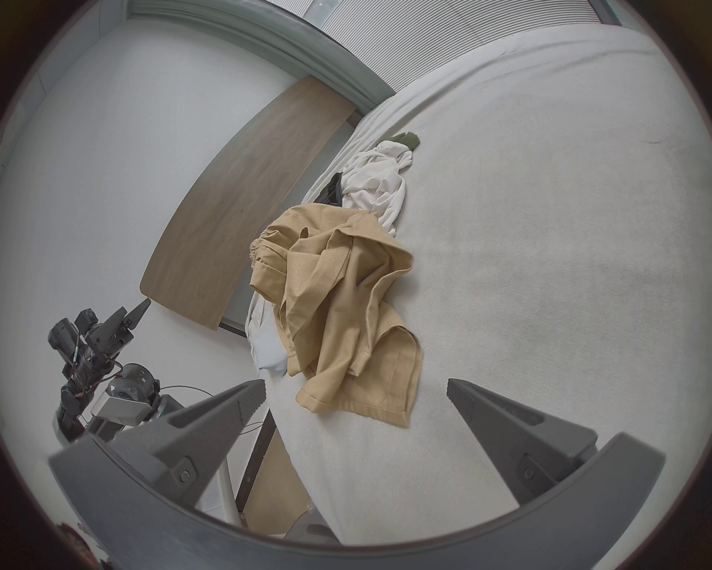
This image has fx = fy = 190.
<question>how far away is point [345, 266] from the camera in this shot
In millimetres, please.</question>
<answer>176 millimetres, roughly.</answer>
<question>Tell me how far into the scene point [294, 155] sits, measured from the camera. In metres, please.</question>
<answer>It's about 0.82 metres away.</answer>
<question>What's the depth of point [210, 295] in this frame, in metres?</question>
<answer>The camera is 0.68 metres from point [210, 295].</answer>
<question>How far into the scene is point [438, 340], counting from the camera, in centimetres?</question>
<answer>Estimated at 15 centimetres.</answer>
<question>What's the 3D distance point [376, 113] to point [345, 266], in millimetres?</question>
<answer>It comes to 1080 millimetres.</answer>
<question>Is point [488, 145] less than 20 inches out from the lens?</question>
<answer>yes</answer>
